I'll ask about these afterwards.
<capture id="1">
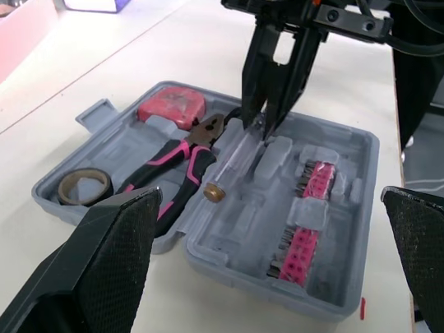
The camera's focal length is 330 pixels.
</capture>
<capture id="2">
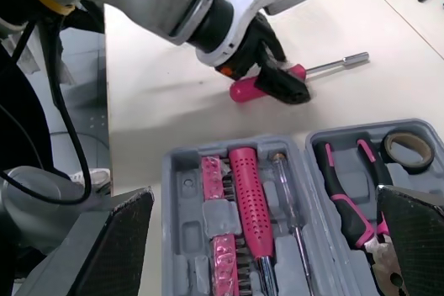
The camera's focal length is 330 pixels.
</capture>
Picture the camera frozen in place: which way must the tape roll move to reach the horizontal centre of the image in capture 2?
left
